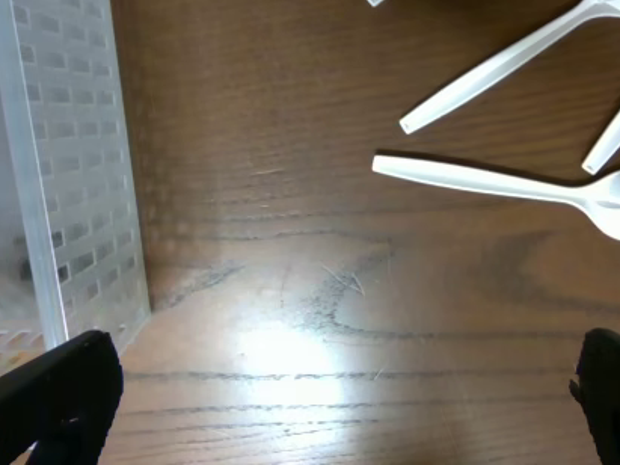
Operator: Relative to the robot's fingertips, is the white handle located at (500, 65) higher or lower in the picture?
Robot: The white handle located at (500, 65) is higher in the picture.
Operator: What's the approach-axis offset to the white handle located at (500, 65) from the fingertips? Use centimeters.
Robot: The axial distance from the jaws to the white handle located at (500, 65) is 17 cm.
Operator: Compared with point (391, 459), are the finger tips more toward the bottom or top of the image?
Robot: The finger tips are closer to the top edge than point (391, 459).
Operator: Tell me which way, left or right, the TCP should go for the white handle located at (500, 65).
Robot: With the gripper as reference, the white handle located at (500, 65) sits to the right.
